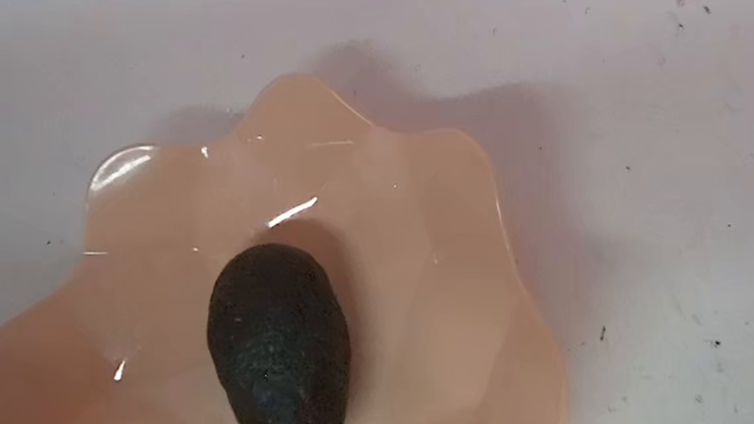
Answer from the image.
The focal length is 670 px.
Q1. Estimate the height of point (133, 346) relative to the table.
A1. Measured up from the table, point (133, 346) is at 24 mm.

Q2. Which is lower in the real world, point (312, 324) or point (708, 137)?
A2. The one that's lower is point (708, 137).

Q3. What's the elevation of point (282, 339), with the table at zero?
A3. Measured up from the table, point (282, 339) is at 53 mm.

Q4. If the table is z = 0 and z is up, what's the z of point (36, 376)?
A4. Relative to the table, the height of point (36, 376) is 49 mm.

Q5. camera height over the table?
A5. The lens's height over the table is 317 mm.

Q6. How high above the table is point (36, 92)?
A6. Point (36, 92) is 0 mm above the table.

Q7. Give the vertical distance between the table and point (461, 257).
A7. Measured up from the table, point (461, 257) is at 37 mm.

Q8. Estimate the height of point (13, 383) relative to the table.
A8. Relative to the table, the height of point (13, 383) is 56 mm.

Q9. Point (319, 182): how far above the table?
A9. Point (319, 182) is 32 mm above the table.

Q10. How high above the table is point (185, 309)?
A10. Relative to the table, the height of point (185, 309) is 17 mm.

